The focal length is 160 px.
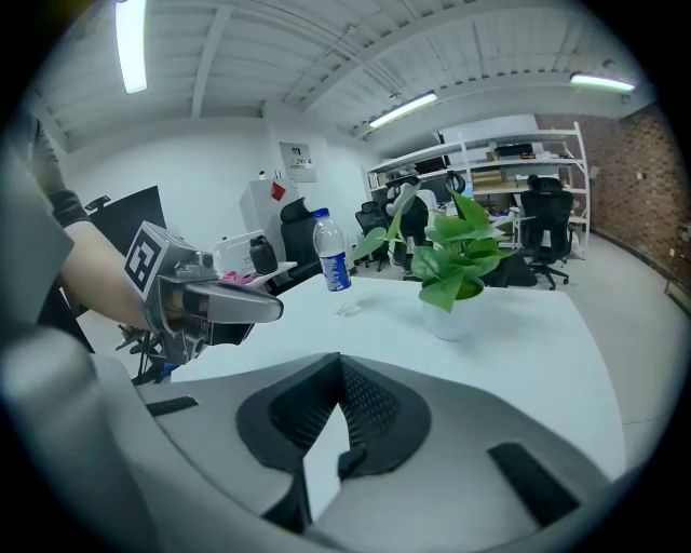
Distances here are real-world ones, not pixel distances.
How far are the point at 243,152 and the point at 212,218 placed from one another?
2.959 feet

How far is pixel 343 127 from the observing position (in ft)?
8.586

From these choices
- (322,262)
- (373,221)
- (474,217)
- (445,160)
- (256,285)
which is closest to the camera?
(474,217)

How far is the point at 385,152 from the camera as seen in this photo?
3.323 meters

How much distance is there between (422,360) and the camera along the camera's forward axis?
20.1 cm

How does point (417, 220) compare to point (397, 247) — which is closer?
point (417, 220)

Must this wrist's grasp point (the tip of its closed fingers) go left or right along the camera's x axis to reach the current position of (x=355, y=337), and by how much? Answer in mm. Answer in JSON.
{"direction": "right", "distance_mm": 28}

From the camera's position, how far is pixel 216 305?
133 mm

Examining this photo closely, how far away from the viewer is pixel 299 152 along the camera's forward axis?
2.015m

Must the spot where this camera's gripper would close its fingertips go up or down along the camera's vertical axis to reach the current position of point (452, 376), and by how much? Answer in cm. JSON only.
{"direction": "down", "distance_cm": 7.8}

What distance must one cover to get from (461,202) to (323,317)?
1.132 ft

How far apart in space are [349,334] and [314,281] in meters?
0.368

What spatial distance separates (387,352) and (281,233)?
5.084 ft

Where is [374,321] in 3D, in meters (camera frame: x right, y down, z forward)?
(0.060, 0.099, 0.317)

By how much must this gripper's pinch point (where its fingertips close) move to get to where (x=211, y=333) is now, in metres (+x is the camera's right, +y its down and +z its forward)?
(-0.154, 0.021, 0.051)

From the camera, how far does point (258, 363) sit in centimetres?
26.0

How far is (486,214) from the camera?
0.497ft

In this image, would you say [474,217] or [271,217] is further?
[271,217]

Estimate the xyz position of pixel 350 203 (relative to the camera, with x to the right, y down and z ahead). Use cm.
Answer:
(11.2, -124.3, 280.9)

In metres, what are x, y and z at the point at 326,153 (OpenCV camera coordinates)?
(-0.293, -1.979, 2.361)

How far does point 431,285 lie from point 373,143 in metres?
4.296

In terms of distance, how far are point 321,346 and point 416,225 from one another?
4.382ft

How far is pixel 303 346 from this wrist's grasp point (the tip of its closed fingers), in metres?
0.215

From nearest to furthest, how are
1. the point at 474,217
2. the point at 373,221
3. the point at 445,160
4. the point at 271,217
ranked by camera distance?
1. the point at 474,217
2. the point at 271,217
3. the point at 373,221
4. the point at 445,160

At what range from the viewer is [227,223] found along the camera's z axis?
4.994 feet

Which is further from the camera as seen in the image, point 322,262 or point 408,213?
point 408,213

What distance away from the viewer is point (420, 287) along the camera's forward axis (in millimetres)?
393
